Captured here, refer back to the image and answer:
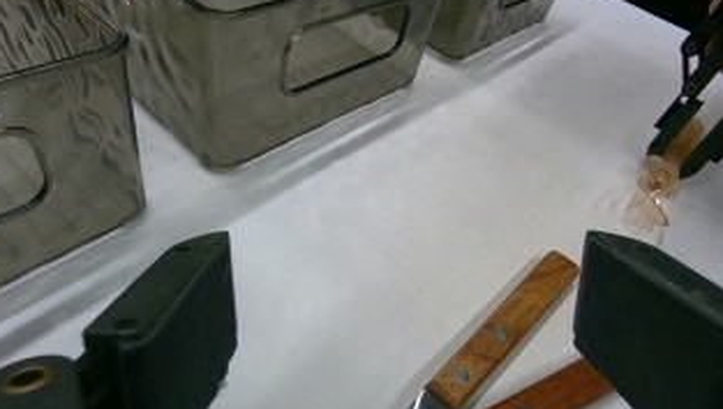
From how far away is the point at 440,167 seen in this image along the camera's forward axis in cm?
26.4

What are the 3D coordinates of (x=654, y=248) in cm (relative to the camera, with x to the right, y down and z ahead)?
(5.2, 0.8, 8.8)

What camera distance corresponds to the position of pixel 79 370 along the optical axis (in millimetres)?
65

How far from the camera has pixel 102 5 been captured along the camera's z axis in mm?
225

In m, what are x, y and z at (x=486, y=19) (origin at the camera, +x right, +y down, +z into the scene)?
(0.082, -0.121, 0.332)

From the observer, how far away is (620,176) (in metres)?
0.292

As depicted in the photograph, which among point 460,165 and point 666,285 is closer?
point 666,285

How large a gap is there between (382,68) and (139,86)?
12.2 cm

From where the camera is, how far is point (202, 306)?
81 mm

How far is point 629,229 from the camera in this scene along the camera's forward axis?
260 mm

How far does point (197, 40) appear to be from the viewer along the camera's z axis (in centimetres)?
18.6

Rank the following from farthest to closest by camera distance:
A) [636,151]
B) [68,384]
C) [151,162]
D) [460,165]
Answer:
[636,151] > [460,165] > [151,162] > [68,384]

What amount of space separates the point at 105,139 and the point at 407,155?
147mm

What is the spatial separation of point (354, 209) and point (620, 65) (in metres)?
0.290

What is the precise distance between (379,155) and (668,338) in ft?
0.642

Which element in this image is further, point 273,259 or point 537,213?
point 537,213

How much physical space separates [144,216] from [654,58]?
420 millimetres

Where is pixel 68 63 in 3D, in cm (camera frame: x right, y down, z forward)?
(-8.1, -3.9, 14.1)

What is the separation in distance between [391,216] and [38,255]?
0.140m

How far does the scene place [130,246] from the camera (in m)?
0.192

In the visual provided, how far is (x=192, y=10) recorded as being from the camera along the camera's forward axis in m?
0.178

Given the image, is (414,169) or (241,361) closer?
(241,361)

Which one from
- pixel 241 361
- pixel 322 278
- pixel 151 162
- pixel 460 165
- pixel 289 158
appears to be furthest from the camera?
pixel 460 165
